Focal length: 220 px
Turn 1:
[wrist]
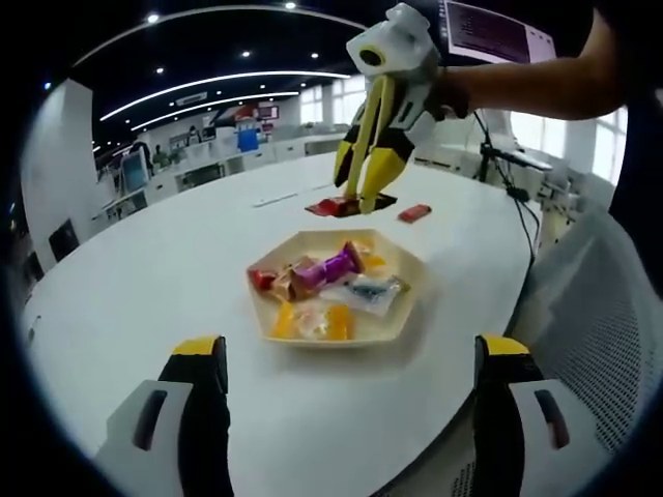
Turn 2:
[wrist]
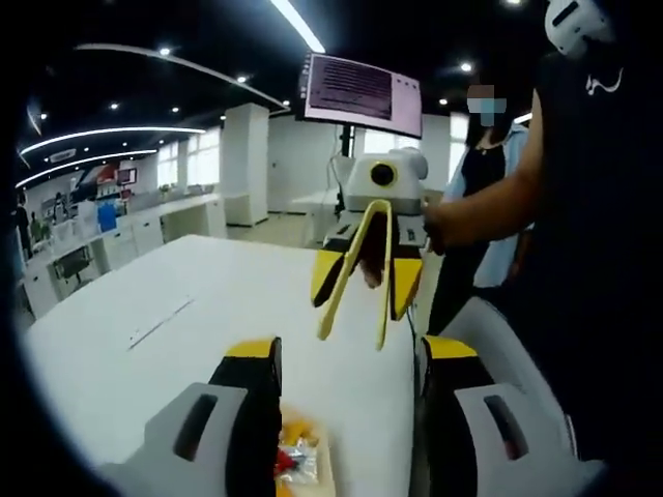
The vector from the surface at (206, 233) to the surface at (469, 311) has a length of 325.6 centimetres.
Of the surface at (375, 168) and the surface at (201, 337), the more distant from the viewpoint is the surface at (201, 337).
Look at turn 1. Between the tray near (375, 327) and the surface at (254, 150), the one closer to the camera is the tray near (375, 327).
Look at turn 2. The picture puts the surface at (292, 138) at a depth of 445.7 centimetres.
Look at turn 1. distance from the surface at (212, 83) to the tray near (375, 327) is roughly 653.5 centimetres
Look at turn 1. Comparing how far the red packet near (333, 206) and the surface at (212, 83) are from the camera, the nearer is the red packet near (333, 206).
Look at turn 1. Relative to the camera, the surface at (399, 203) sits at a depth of 52.3 centimetres.
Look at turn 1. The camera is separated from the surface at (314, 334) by 19.2 centimetres.
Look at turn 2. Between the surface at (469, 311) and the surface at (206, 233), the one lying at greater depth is the surface at (206, 233).
